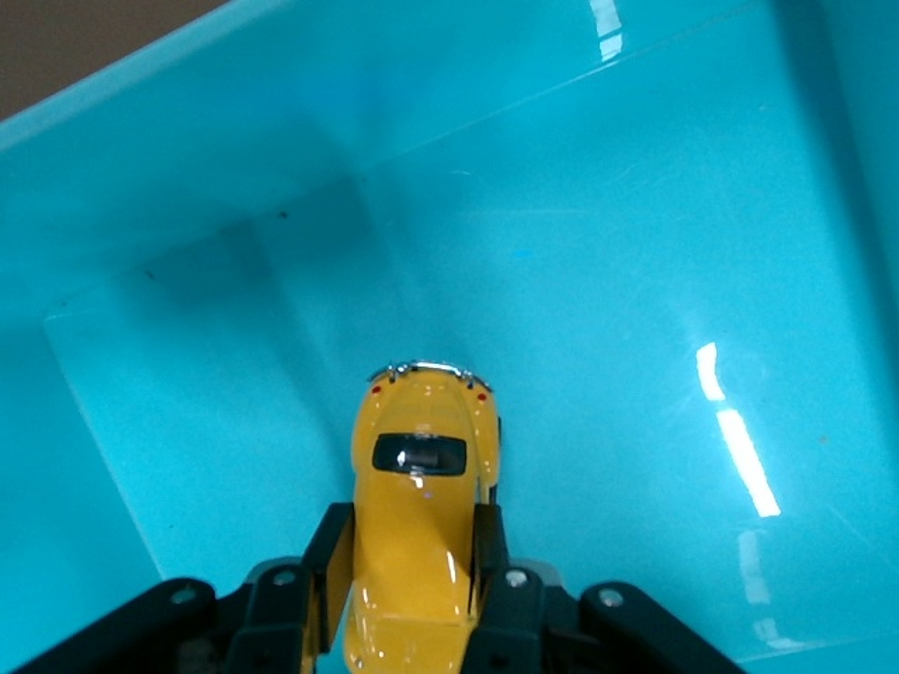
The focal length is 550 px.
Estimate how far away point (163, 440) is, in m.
0.223
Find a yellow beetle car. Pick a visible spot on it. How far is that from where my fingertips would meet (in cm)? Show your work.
Where the fingertips would meet: at (417, 537), depth ≈ 16.4 cm
Yellow beetle car: at (426, 435), depth ≈ 15.5 cm
Ahead = object depth − fingertip depth = 15.5 − 16.4 = -0.9 cm
Right of the fingertips ≈ 0.3 cm
Down from the fingertips ≈ -3.2 cm
Distance = √(ahead² + right² + down²) = √((-0.9)² + 0.3² + (-3.2)²) = 3.3 cm
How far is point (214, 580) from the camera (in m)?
0.233
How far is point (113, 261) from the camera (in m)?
0.198
